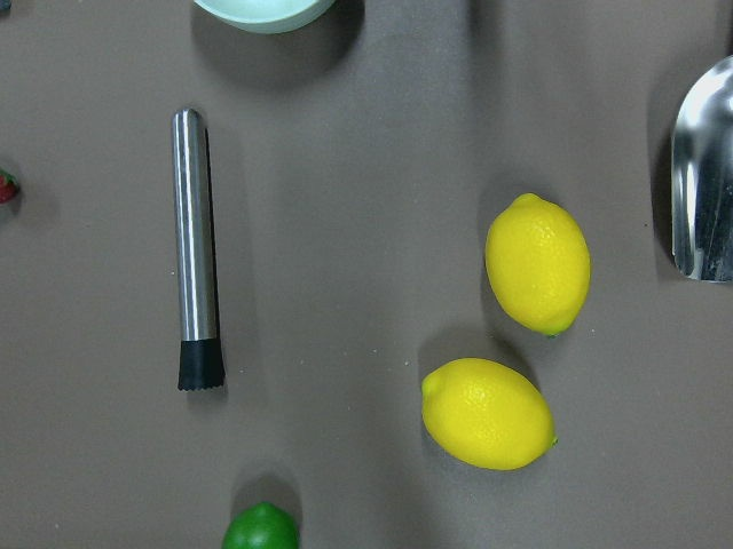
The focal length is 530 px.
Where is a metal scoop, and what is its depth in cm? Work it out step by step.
Location: (703, 128)
Edge pixels: (702, 77), (702, 279)
Size in pixels = 279 − 77 = 202 px
Actual size ≈ 13.4 cm
Depth = focal length × actual size ÷ size in pixels = 530 × 13.4 ÷ 202 = 35.2 cm
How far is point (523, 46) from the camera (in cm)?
38.6
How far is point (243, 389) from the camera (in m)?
0.397
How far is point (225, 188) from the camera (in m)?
0.404
